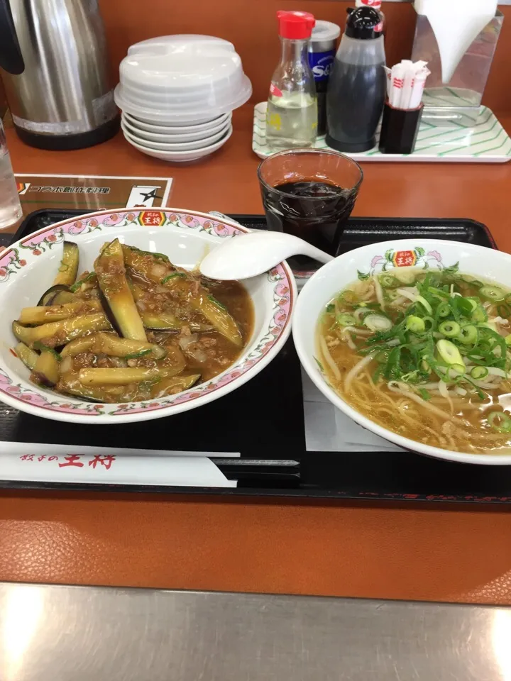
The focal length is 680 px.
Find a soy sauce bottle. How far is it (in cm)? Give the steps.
Position in the image: (358, 84)
Opposite edges: (349, 152), (366, 7)
Size in the image = √((366 − 349)² + (152 − 7)²) = 146 px
Physical size ≈ 15.7 cm
Depth = focal length × physical size / size in the image = 680 × 15.7 / 146 = 73.1 cm
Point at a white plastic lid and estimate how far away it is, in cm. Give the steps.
Position in the image: (182, 77)
Opposite edges: (121, 80), (245, 76)
Size in the image = √((245 − 121)² + (80 − 76)²) = 124 px
Physical size ≈ 13.6 cm
Depth = focal length × physical size / size in the image = 680 × 13.6 / 124 = 74.6 cm
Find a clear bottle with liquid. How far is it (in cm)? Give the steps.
Position in the image: (293, 86)
Opposite edges: (289, 147), (296, 13)
Size in the image = √((296 − 289)² + (147 − 13)²) = 134 px
Physical size ≈ 14.7 cm
Depth = focal length × physical size / size in the image = 680 × 14.7 / 134 = 74.6 cm
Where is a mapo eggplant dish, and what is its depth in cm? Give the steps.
Position in the image: (131, 326)
Opposite edges: (14, 335), (253, 316)
Size in the image = √((253 − 14)² + (335 − 316)²) = 240 px
Physical size ≈ 18.1 cm
Depth = focal length × physical size / size in the image = 680 × 18.1 / 240 = 51.3 cm
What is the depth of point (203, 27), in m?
0.820
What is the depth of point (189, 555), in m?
0.447
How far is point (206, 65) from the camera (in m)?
0.739
